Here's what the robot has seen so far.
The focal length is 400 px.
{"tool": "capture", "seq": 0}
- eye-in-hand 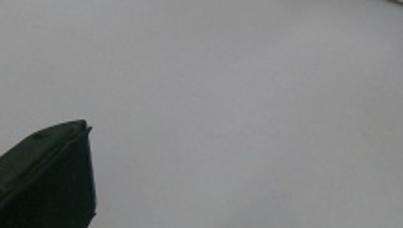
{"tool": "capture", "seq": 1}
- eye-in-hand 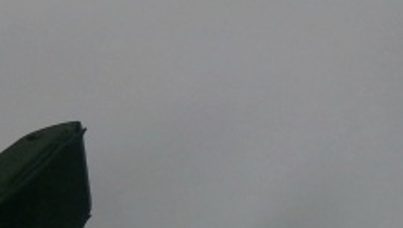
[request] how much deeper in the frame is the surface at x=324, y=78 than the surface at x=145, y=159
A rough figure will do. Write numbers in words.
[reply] three centimetres
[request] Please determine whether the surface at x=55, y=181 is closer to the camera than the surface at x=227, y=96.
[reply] yes
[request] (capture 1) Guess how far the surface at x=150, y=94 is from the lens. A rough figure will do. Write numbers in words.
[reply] twenty-two centimetres
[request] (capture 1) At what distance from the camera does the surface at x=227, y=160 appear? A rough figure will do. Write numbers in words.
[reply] nineteen centimetres
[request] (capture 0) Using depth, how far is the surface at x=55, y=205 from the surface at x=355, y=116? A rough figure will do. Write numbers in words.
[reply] twenty-two centimetres
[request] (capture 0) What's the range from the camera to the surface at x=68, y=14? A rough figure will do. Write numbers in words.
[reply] thirty-five centimetres
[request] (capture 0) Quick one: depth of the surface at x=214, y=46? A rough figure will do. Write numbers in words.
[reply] thirty-one centimetres
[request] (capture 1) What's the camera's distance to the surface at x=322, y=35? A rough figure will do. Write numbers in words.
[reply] twenty-five centimetres
